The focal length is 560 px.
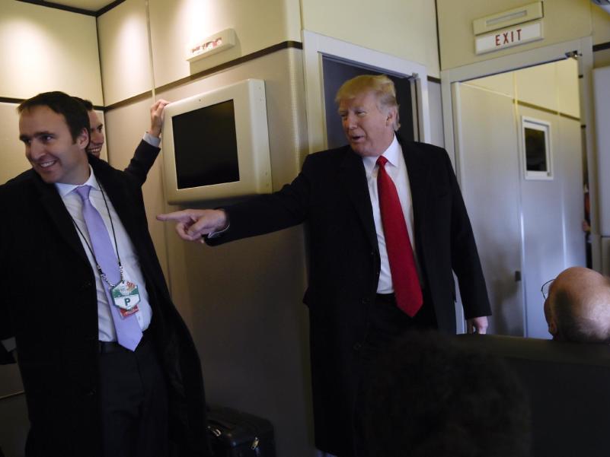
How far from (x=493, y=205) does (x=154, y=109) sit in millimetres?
2255

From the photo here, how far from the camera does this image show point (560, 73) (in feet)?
16.2

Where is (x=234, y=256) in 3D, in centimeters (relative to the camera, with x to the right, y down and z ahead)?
(-35, 14, 283)

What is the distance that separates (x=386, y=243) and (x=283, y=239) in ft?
1.89

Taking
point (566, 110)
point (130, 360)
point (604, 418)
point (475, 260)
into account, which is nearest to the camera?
point (604, 418)

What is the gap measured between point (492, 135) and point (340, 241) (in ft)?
6.74

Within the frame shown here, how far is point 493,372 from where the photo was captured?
0.59 meters

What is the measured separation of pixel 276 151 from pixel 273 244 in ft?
1.42

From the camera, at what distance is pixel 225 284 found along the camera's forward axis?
2892mm

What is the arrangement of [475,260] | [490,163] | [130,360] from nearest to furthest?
[130,360]
[475,260]
[490,163]

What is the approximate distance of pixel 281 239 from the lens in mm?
2594

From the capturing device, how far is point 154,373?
203 centimetres

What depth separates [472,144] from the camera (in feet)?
11.7

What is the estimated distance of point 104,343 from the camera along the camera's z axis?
190 centimetres

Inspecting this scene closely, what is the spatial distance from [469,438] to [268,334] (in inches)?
86.6

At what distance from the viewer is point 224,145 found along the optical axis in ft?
8.62

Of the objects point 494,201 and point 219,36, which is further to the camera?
point 494,201

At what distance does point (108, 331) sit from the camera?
1.91 meters

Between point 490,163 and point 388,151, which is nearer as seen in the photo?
point 388,151

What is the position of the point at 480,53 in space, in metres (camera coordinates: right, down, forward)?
(1.01, -1.00, 3.20)

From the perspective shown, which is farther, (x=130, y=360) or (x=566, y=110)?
(x=566, y=110)

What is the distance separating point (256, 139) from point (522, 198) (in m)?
2.45

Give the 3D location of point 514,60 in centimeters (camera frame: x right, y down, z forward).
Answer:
(116, -93, 309)
